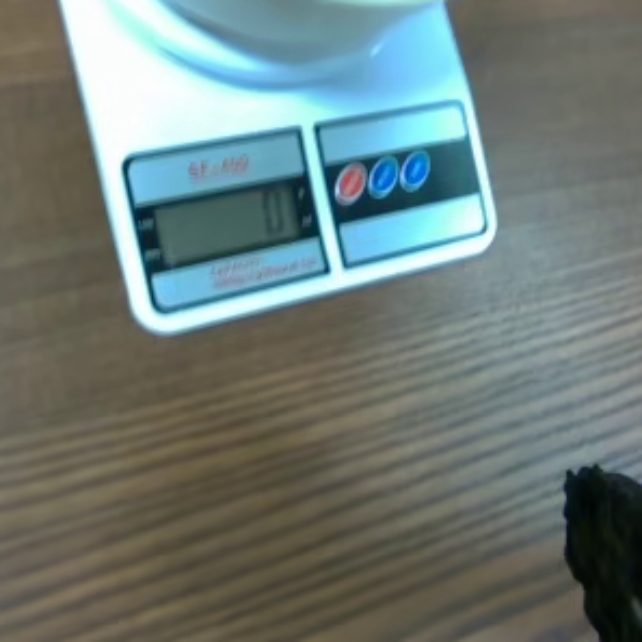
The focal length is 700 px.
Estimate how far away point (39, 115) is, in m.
0.253
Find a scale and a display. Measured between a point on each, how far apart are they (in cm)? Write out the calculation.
Scale: at (292, 174), depth ≈ 25.8 cm
Display: at (210, 228), depth ≈ 24.6 cm
Offset in the image plane ≈ 3.6 cm
Depth offset = 25.8 − 24.6 = 1.2 cm
Total distance = √(offset in the image plane² + depth offset²) = √(3.6² + 1.2²) = 3.8 cm
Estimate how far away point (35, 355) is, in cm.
24.0
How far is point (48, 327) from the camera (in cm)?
24.2
